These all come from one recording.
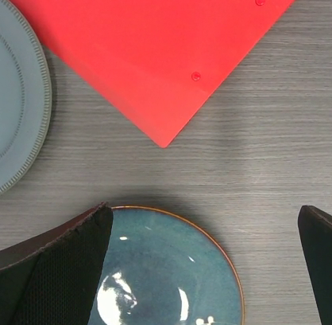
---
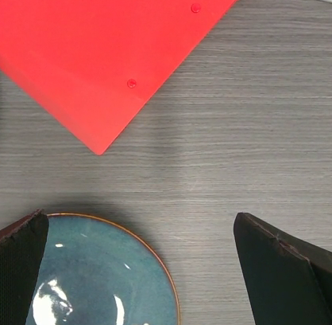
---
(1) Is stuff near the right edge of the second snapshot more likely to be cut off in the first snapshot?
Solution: yes
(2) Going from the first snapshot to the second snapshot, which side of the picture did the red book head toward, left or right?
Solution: left
